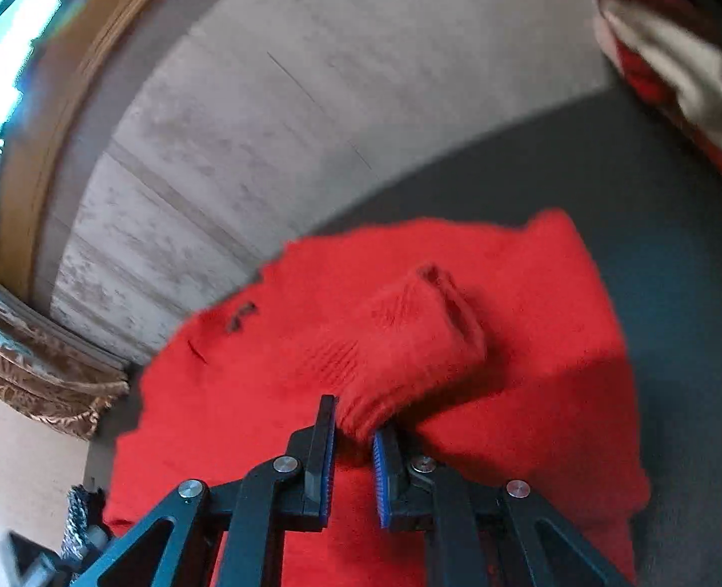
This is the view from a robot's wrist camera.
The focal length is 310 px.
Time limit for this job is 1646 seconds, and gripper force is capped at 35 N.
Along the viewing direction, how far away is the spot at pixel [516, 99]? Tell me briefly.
I'd estimate 20.8 centimeters.
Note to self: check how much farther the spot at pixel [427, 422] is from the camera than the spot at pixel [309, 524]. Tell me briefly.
5.1 centimeters farther.
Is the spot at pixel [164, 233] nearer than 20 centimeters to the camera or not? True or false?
False.
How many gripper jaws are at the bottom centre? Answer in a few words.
Two jaws
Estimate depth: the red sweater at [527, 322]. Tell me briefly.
Close to 13.9 centimeters.
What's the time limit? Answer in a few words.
1646 seconds
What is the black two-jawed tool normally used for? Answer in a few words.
Gripping and picking things up
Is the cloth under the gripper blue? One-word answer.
Red
